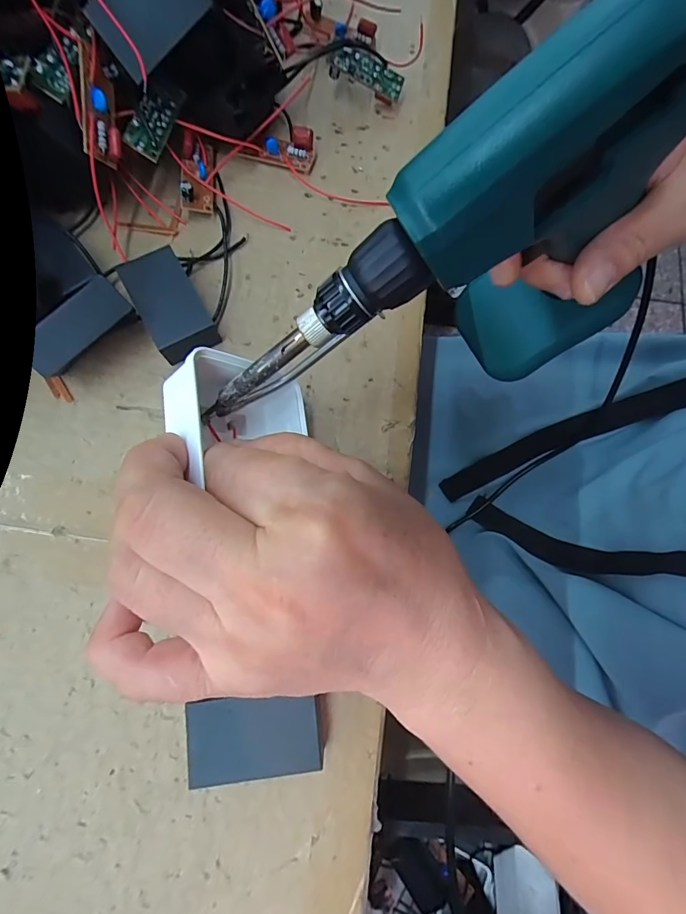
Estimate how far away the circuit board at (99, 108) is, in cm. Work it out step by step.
Opposite edges: (92, 31), (109, 168)
Real span ≈ 6.3 cm
Span in the image = √((109 − 92)² + (168 − 31)²) = 138 px
Focal length ≈ 420 px
Depth = focal length × real span / span in the image = 420 × 6.3 / 138 = 19.2 cm
